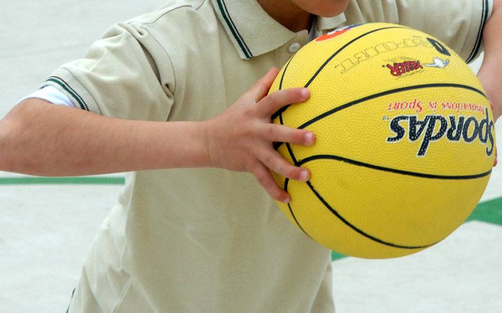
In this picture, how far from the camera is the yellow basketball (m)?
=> 1.23
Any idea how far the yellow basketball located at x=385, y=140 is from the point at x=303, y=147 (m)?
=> 0.08
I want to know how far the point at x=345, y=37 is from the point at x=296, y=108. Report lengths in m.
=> 0.10
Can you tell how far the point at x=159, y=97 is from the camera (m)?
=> 1.36
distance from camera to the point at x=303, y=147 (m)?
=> 1.24
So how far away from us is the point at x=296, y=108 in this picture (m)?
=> 1.26
